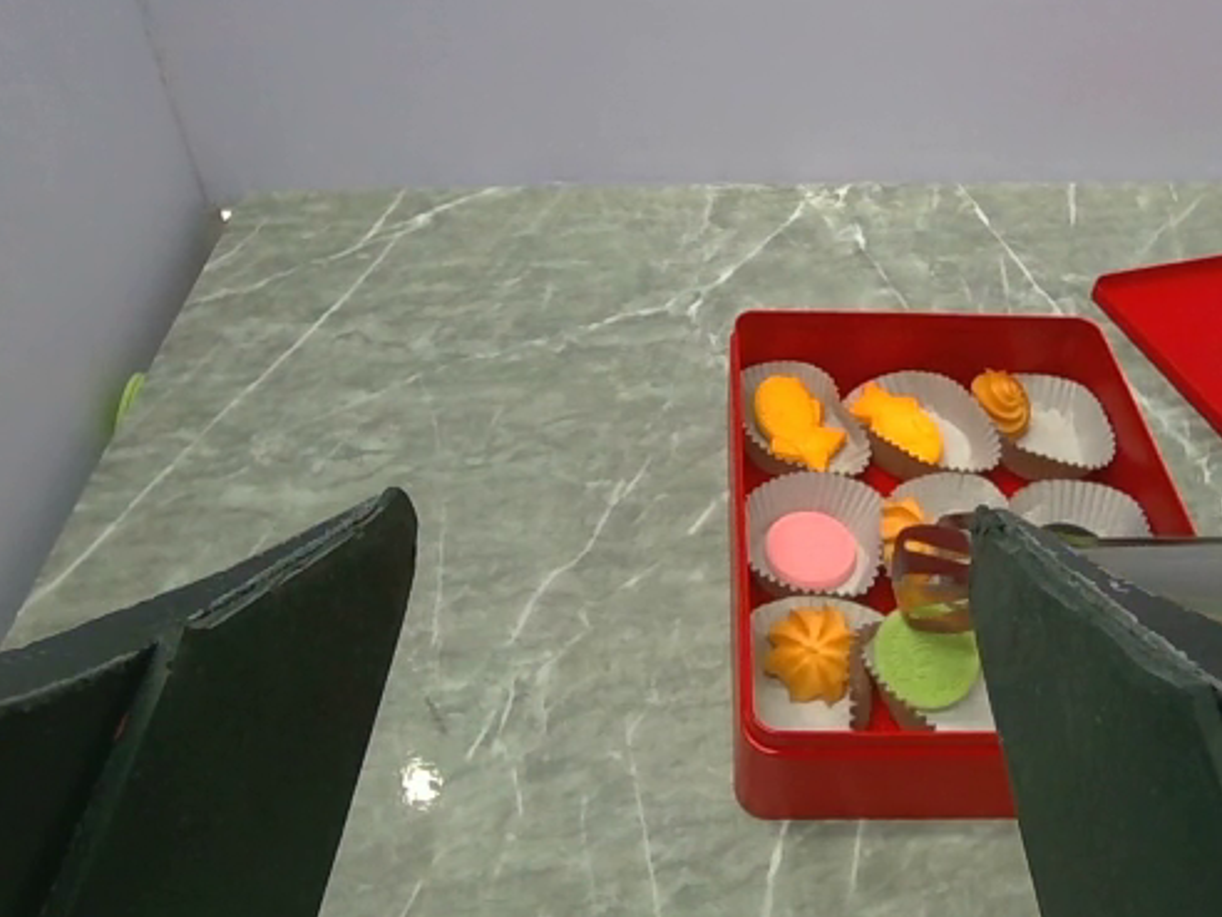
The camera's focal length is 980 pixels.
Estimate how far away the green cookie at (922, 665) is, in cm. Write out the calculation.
Physical size ~ 3.1 cm
Endpoints: (910, 707), (932, 635)
Size in pixels = sqrt((932 - 910)**2 + (707 - 635)**2) = 75 px
Distance from the camera = focal length * physical size / size in pixels = 980 * 3.1 / 75 = 40.5 cm
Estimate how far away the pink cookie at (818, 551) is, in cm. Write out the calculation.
Physical size ~ 4.4 cm
Endpoints: (766, 551), (858, 551)
Size in pixels = 858 - 766 = 92 px
Distance from the camera = focal length * physical size / size in pixels = 980 * 4.4 / 92 = 46.9 cm
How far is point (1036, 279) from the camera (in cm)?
65.7
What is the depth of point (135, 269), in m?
0.60
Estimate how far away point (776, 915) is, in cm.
35.7
